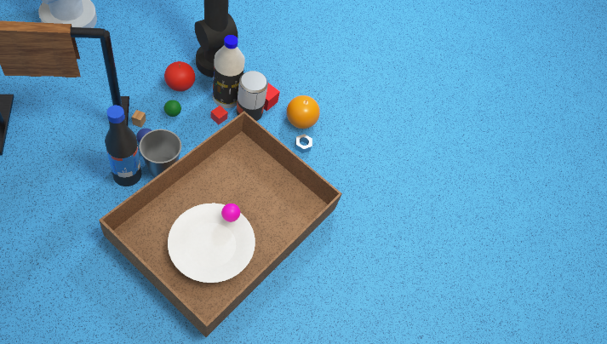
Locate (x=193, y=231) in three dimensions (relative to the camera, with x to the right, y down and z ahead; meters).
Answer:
(-0.232, 0.125, 1.179)

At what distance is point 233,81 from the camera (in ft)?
4.216

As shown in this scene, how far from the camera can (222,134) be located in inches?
49.72

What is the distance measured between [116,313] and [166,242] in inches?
6.67

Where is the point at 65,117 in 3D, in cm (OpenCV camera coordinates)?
(-54.4, -12.6, 127.8)

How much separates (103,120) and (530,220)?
105.2 cm

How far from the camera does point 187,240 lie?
45.90 inches

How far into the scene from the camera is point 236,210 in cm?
116.6

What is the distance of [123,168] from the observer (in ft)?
3.768

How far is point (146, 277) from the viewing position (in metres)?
1.109

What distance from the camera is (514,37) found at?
5.557 feet

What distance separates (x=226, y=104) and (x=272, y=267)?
438 millimetres

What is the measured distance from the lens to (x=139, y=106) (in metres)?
1.326

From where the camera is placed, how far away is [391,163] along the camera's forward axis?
1.366m

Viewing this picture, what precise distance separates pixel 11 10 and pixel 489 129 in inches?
50.41

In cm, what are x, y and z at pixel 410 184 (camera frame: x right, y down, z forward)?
(26.2, 3.0, 134.3)

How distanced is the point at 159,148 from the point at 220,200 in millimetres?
180
